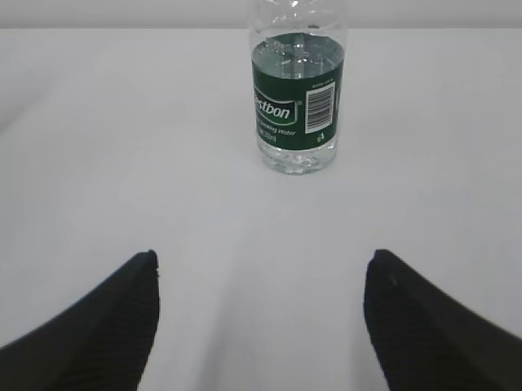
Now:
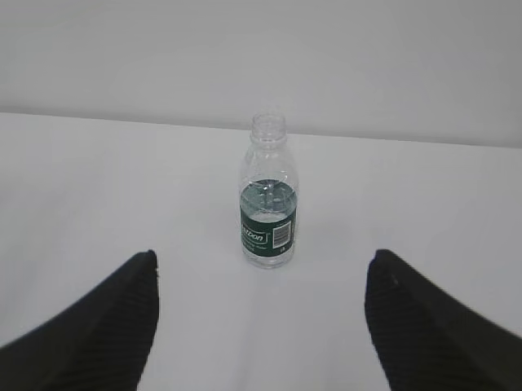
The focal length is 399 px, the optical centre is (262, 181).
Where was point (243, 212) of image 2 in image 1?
[255, 66]
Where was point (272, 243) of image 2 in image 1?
[305, 123]
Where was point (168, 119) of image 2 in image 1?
[163, 24]
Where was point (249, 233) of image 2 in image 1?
[268, 107]
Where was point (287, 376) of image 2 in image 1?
[337, 322]
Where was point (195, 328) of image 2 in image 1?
[184, 253]
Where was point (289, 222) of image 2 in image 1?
[333, 85]
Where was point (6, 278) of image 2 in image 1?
out of view
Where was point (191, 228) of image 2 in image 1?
[185, 130]
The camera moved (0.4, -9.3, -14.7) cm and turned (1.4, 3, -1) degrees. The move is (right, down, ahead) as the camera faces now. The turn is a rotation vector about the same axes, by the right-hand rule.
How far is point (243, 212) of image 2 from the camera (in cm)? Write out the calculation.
Match in image 1: (255, 66)
Lens distortion: small
Without the rotation = (255, 66) rotated by (-1.4, -3, 1) degrees = (236, 76)
Disparity in y = 76 − 212 = -136 px
Pixels from centre = 76 − 181 = -105 px
Depth = (focal length × move down − pixels from centre × move ahead) ÷ disparity = (399 × (-9.3) − (-105) × (-14.7)) ÷ (-136) = (-3710.7 − 1543.5) ÷ (-136) = -5254.2 ÷ (-136) = 38.6 cm
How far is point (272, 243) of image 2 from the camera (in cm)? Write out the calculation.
Match in image 1: (305, 123)
Lens distortion: small
Without the rotation = (305, 123) rotated by (-1.4, -3, 1) degrees = (285, 134)
Disparity in y = 134 − 243 = -109 px
Pixels from centre = 134 − 181 = -47 px
Depth = (focal length × move down − pixels from centre × move ahead) ÷ disparity = (399 × (-9.3) − (-47) × (-14.7)) ÷ (-109) = (-3710.7 − 690.9) ÷ (-109) = -4401.6 ÷ (-109) = 40.4 cm
